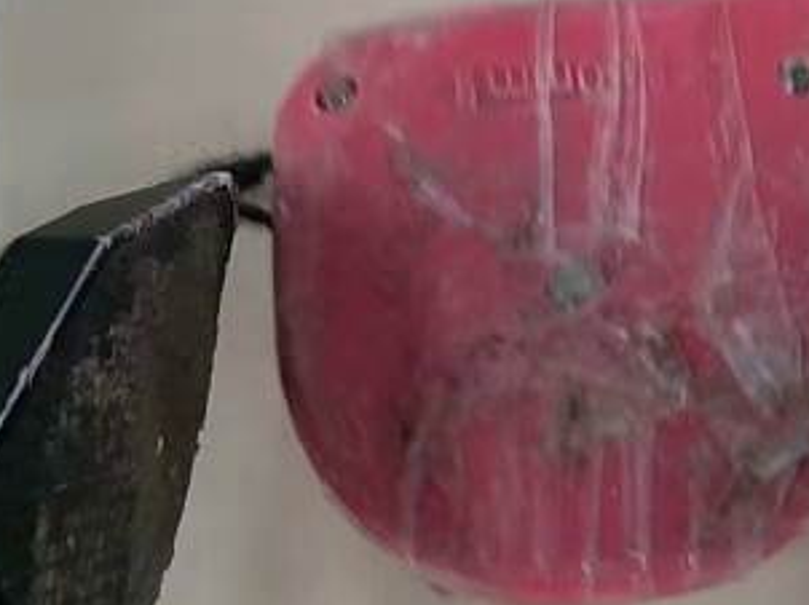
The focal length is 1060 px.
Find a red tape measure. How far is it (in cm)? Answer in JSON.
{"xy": [579, 354], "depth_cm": 9.2}
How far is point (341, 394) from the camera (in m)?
0.093
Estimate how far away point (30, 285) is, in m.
0.068
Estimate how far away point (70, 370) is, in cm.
6.6
